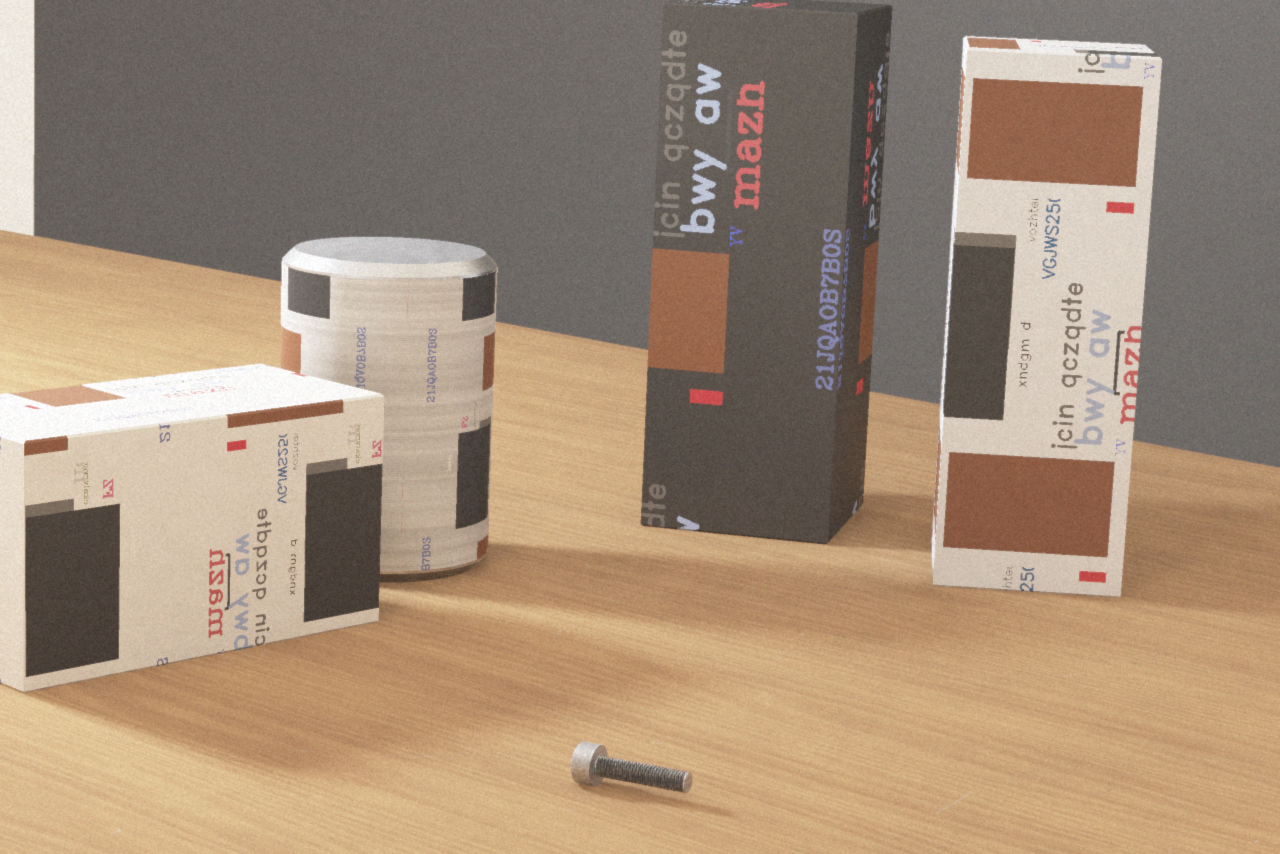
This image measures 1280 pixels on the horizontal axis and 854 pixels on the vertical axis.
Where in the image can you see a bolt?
(602, 766)

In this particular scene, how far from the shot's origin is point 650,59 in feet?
5.841

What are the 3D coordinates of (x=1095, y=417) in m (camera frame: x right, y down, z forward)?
(0.157, -0.003, 1.007)

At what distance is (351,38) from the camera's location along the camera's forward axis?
1946 millimetres

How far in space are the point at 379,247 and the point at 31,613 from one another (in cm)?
21.9

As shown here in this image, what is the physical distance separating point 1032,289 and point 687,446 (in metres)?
0.154

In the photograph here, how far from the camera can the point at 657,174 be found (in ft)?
3.509

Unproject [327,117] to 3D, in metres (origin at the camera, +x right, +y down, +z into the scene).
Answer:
(-0.211, -0.209, 1.971)

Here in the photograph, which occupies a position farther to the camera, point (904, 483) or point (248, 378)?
point (904, 483)

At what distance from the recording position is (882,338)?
169.2 cm

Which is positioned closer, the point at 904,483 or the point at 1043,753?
the point at 1043,753

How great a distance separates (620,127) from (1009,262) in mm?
825

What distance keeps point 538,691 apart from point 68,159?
1.365 meters

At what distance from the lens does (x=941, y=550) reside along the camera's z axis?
3.350 feet

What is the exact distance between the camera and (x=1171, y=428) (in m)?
1.575

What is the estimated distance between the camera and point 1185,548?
1.098m

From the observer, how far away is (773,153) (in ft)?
3.468
